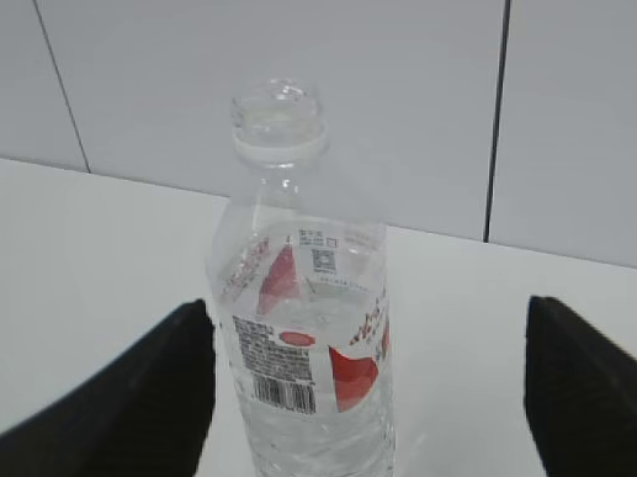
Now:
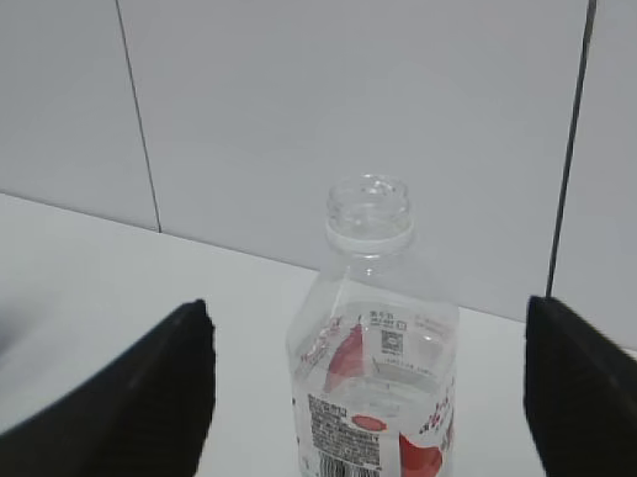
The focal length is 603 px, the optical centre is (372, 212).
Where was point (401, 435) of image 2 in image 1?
[330, 348]
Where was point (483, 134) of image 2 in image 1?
[415, 47]
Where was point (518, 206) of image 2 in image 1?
[454, 120]
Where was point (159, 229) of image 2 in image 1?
[87, 169]
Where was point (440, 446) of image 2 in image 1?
[374, 357]
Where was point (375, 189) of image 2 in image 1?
[284, 95]
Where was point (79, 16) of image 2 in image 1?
out of view
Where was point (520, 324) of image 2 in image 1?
[459, 240]
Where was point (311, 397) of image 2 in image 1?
[235, 318]
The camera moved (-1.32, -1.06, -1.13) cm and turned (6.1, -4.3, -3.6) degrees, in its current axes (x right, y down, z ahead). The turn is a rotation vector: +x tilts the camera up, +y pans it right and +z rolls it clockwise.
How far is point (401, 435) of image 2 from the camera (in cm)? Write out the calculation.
In image 1: (330, 348)
Lens distortion: small
Corrected for the turn = (330, 348) rotated by (-6.1, 4.3, 3.6) degrees = (364, 415)
Parallax in x = 364 - 401 = -37 px
Pixels from centre = 364 - 372 = -8 px
Depth = (focal length * move right - pixels from centre * move ahead) / parallax = (603 * (-1.32) - (-8) * (-1.13)) / (-37) = (-795.96 - 9.04) / (-37) = -805 / (-37) = 21.8 cm
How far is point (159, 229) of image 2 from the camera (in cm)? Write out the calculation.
In image 1: (87, 169)
Lens distortion: small
Corrected for the turn = (87, 169) rotated by (-6.1, 4.3, 3.6) degrees = (143, 218)
Parallax in x = 143 - 159 = -16 px
Pixels from centre = 143 - 372 = -229 px
Depth = (focal length * move right - pixels from centre * move ahead) / parallax = (603 * (-1.32) - (-229) * (-1.13)) / (-16) = (-795.96 - 258.77) / (-16) = -1054.73 / (-16) = 65.9 cm
